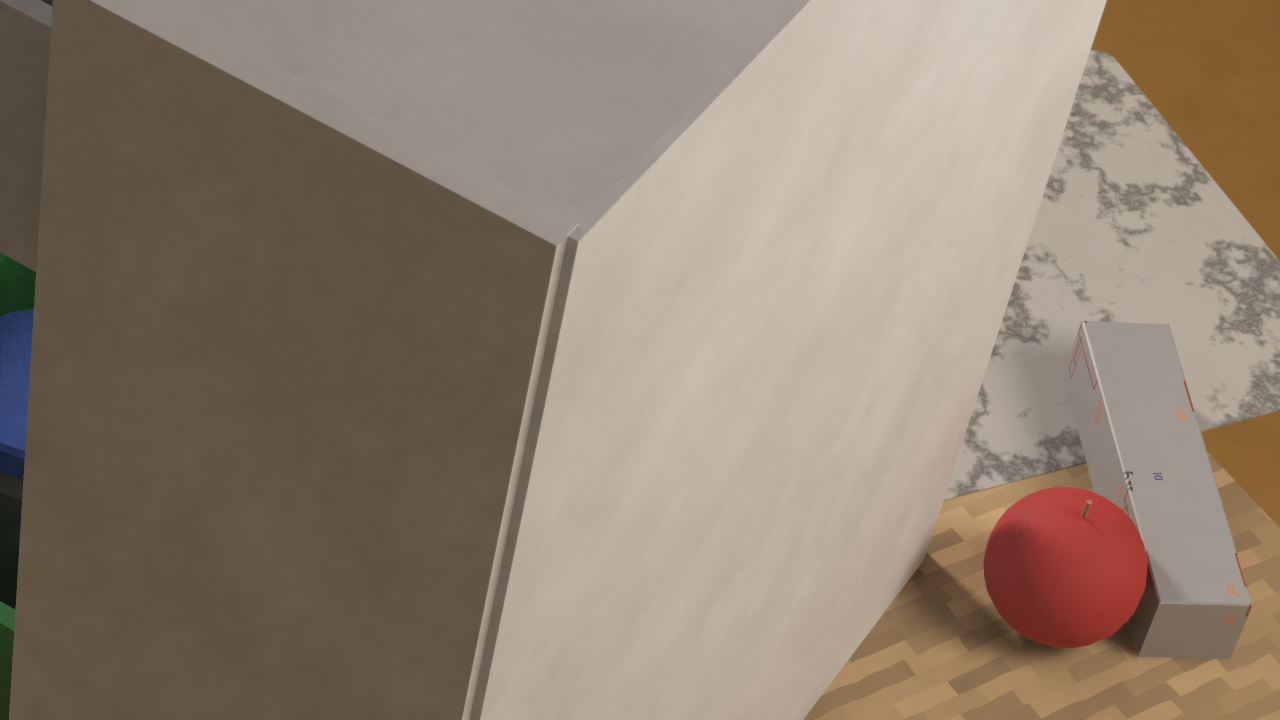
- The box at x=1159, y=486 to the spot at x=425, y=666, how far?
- Around 0.66 m
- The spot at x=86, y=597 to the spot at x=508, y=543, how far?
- Around 0.19 m
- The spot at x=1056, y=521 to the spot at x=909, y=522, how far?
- Around 0.07 m
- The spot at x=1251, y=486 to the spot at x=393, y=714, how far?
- Around 1.66 m
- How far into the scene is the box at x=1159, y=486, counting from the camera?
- Around 1.69 m
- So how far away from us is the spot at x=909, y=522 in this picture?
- Around 1.61 m
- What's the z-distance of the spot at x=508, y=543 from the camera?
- Around 1.06 m
